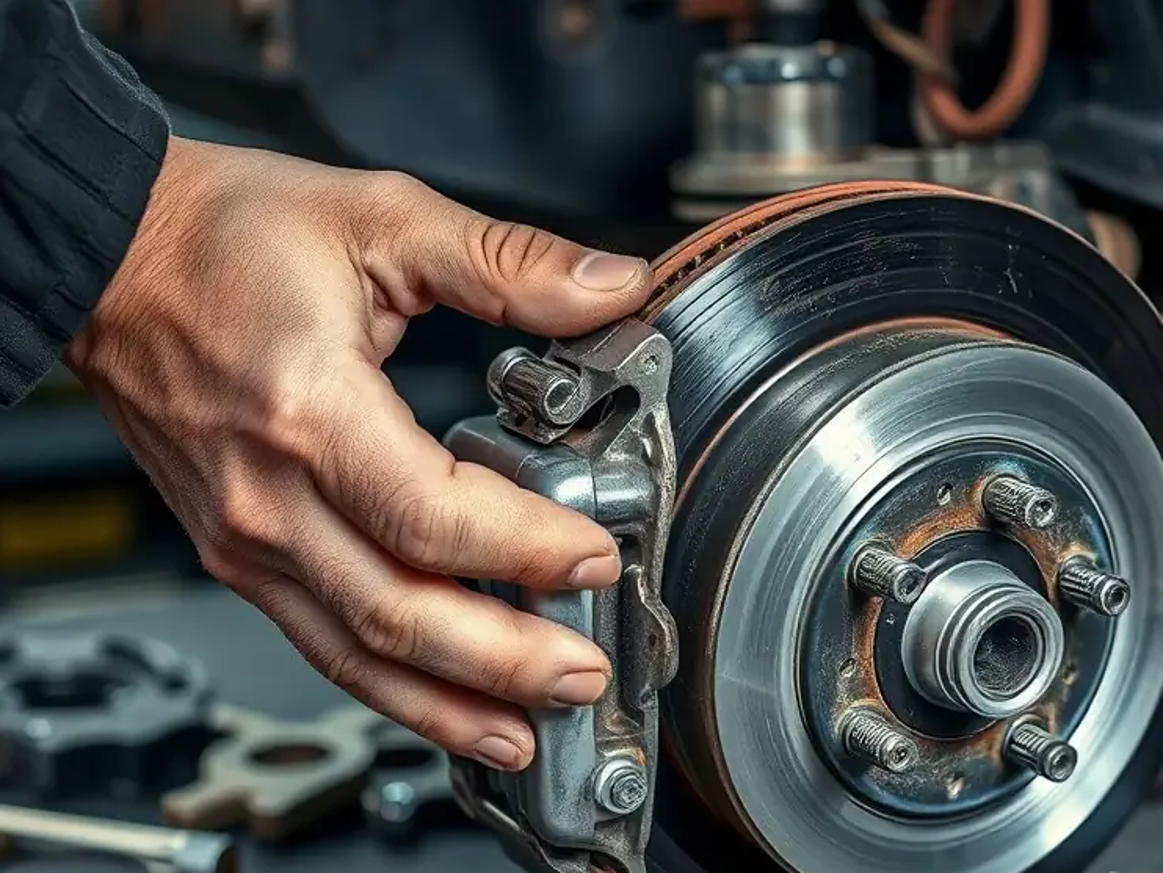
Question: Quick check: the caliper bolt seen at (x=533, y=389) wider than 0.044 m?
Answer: no

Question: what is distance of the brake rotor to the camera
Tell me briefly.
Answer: 0.972 m or so.

